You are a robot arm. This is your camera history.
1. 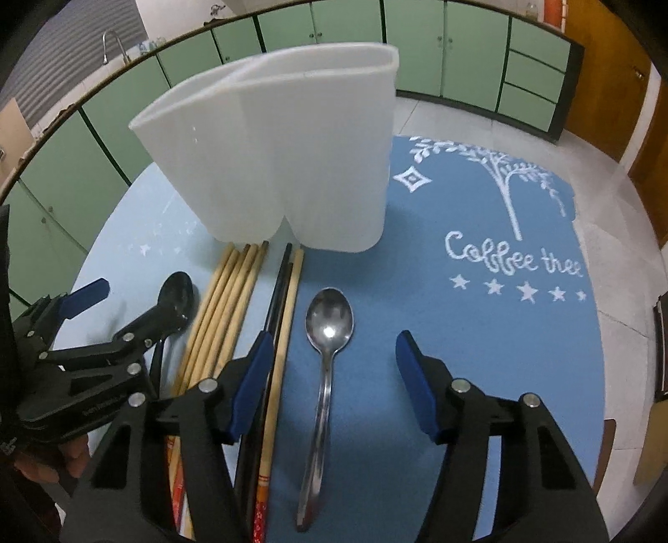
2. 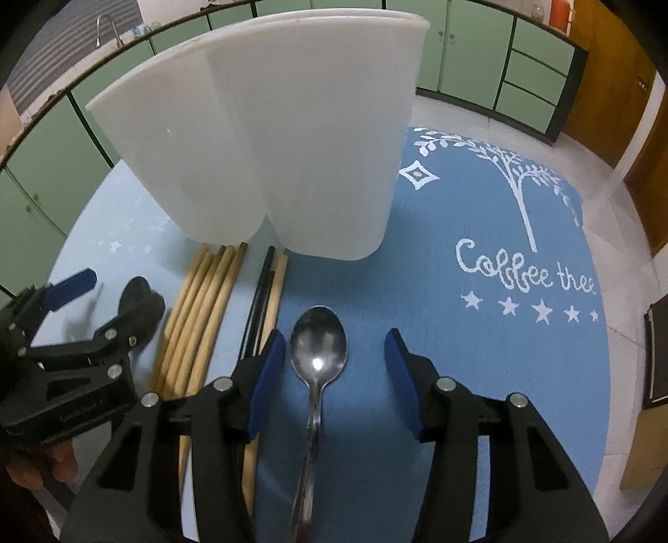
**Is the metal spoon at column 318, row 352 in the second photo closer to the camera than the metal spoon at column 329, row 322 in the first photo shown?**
yes

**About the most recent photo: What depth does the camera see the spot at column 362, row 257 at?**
5.8in

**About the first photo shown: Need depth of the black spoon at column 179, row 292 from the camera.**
6.3in

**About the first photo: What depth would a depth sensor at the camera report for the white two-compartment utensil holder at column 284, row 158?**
4.5in

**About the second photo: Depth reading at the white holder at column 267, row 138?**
3.1in

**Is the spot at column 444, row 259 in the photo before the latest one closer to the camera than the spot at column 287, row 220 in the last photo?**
no

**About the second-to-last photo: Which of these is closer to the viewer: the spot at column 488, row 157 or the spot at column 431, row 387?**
the spot at column 431, row 387

